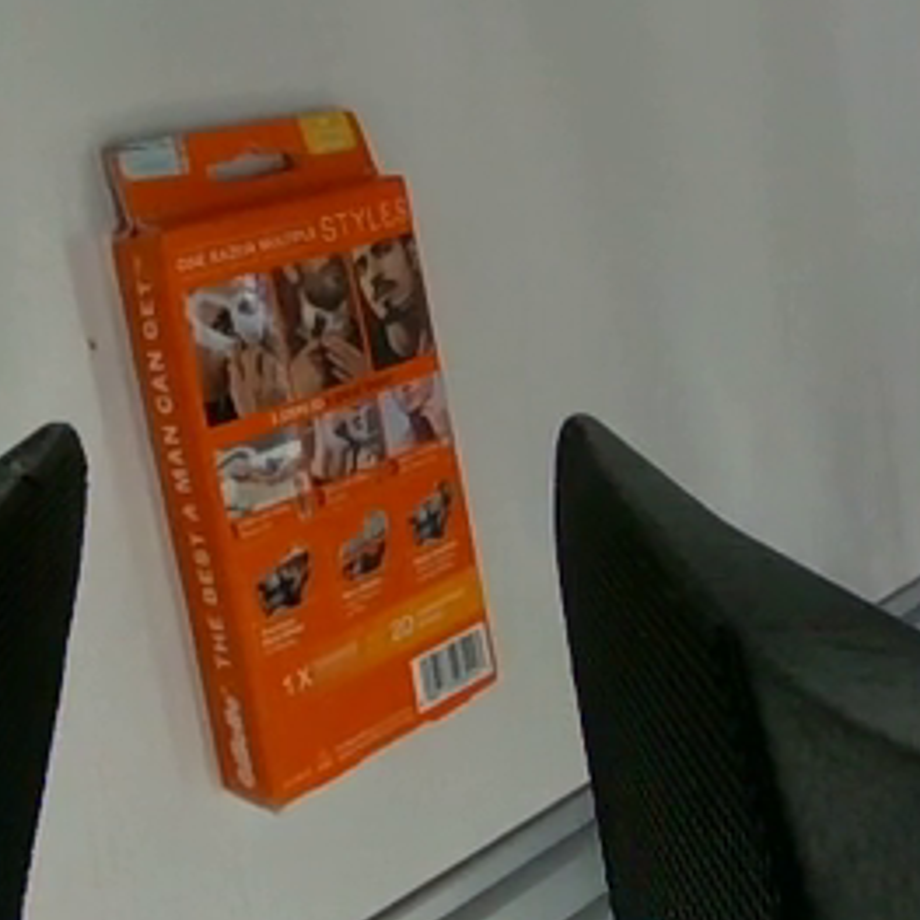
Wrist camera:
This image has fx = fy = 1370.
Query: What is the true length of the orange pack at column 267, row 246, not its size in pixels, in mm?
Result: close to 199mm
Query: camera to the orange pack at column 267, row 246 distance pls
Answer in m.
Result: I'd estimate 0.408m.
